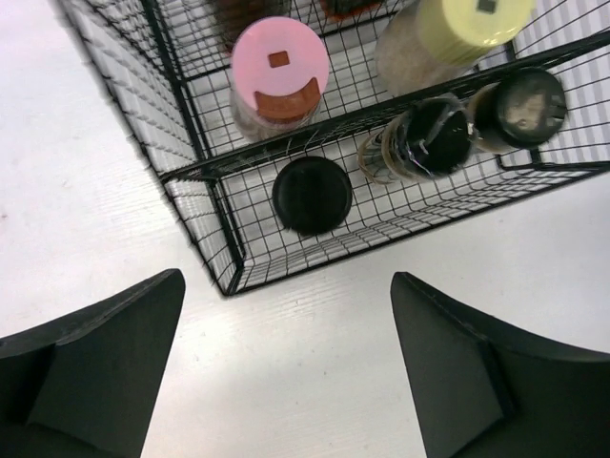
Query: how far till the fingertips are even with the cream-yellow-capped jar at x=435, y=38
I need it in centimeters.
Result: Approx. 12.2 centimetres
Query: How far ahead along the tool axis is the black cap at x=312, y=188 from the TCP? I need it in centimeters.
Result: Approx. 5.2 centimetres
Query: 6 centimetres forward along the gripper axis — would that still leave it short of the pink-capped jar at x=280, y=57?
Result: Yep
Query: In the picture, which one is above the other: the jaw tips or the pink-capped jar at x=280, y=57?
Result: The pink-capped jar at x=280, y=57
